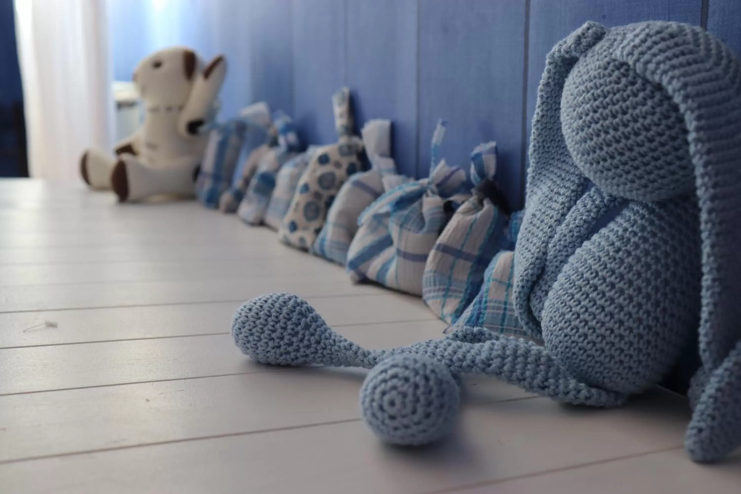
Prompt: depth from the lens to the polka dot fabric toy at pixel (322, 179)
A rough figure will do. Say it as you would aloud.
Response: Ninety-six centimetres

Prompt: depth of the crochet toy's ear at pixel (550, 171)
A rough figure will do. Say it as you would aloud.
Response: Sixty-three centimetres

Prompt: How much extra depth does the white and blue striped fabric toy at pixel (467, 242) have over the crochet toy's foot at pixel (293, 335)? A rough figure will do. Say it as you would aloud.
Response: Twelve centimetres

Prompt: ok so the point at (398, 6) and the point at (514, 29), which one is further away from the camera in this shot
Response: The point at (398, 6)

